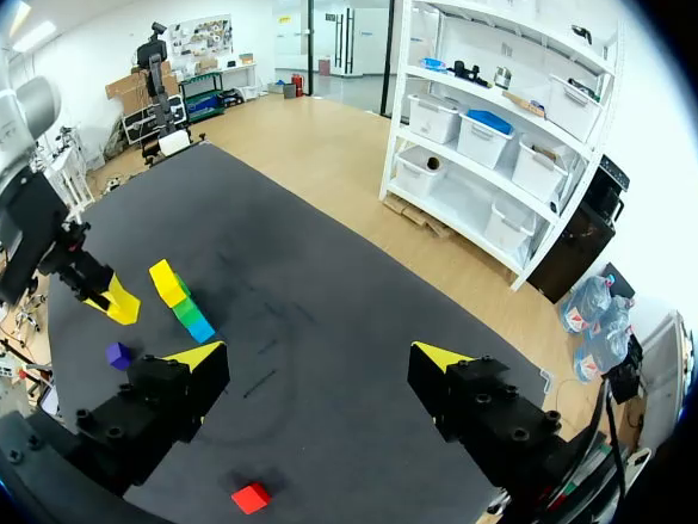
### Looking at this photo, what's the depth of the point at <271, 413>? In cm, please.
26.5cm

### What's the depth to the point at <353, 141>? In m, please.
2.344m

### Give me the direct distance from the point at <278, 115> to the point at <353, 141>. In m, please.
1.222m

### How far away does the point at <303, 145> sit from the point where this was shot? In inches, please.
87.6in

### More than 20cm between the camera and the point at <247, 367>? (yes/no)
yes

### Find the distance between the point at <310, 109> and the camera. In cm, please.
294.8cm

